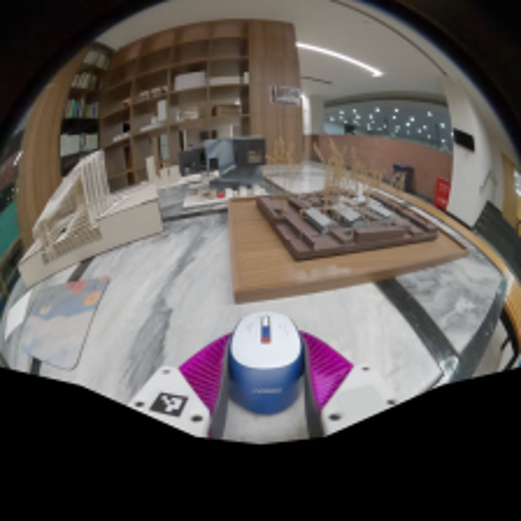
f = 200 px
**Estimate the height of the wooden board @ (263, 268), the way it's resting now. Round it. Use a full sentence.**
The wooden board @ (263, 268) rises 0.02 metres from the table.

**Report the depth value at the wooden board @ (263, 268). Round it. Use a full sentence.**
Seen from the camera, the wooden board @ (263, 268) lies at a depth of 0.30 metres.

